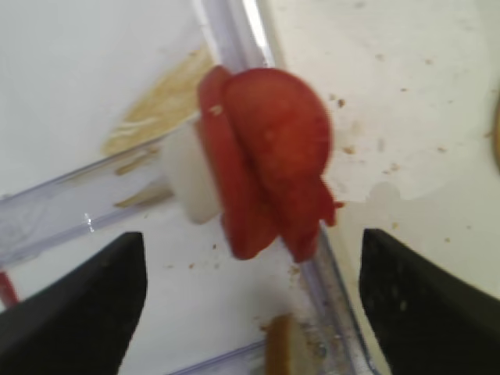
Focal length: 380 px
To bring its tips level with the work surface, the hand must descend 9 centimeters.
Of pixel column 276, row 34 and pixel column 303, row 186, pixel column 276, row 34 is lower.
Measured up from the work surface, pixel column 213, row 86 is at 4 centimeters.
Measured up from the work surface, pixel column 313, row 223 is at 5 centimeters.
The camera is 20 centimeters above the work surface.
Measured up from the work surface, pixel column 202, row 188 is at 5 centimeters.
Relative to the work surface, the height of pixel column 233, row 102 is 4 centimeters.
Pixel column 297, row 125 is 5 centimeters above the work surface.
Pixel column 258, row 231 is 4 centimeters above the work surface.
